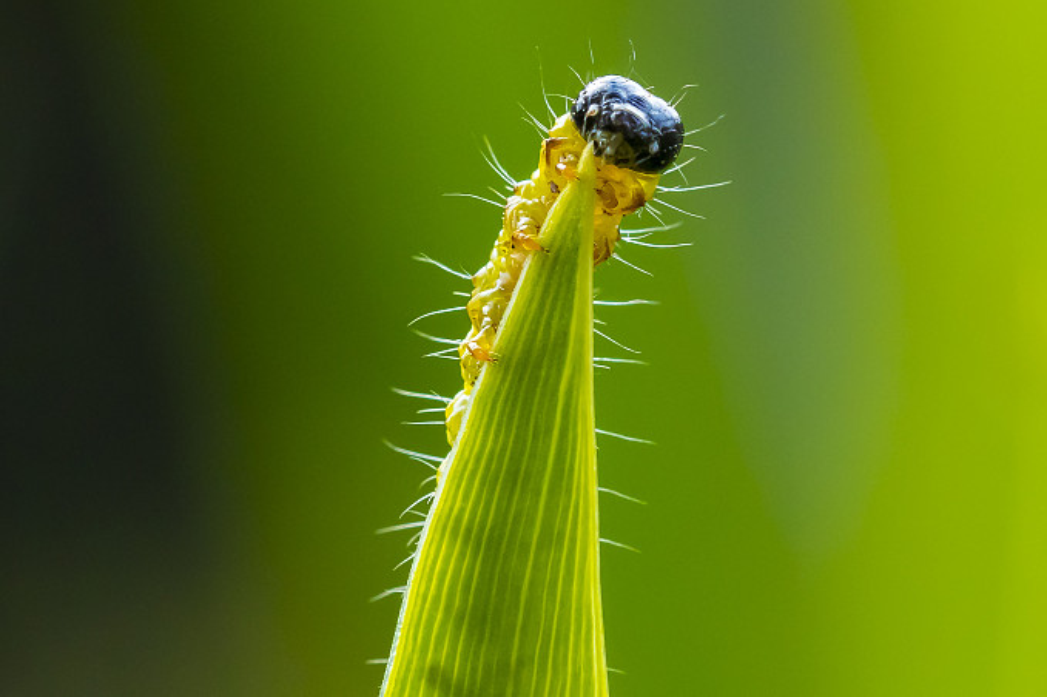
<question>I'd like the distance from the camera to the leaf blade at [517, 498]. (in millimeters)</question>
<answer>37</answer>
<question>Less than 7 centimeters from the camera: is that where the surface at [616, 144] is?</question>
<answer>Yes.</answer>
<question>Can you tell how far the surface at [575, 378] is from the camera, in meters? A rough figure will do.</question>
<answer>0.04</answer>
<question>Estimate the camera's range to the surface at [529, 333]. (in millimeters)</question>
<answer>37</answer>
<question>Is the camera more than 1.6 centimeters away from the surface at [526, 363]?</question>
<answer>Yes.</answer>
